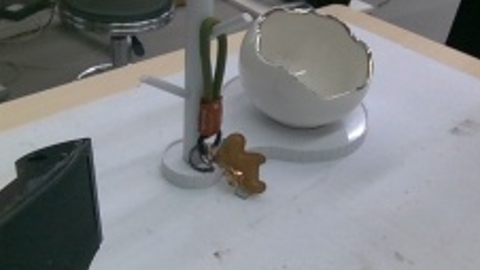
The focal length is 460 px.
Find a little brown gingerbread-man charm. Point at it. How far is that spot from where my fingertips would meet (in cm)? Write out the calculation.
Where the fingertips would meet: pixel (301, 162), depth ≈ 11.2 cm
Little brown gingerbread-man charm: pixel (241, 162), depth ≈ 40.3 cm
Ahead = object depth - fingertip depth = 40.3 - 11.2 = 29.1 cm
Right of the fingertips ≈ -2.5 cm
Down from the fingertips ≈ 1.8 cm
Distance = √(ahead² + right² + down²) = √(29.1² + (-2.5)² + 1.8²) = 29.3 cm
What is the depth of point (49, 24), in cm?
210.7
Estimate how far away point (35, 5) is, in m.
2.158
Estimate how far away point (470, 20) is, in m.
2.180
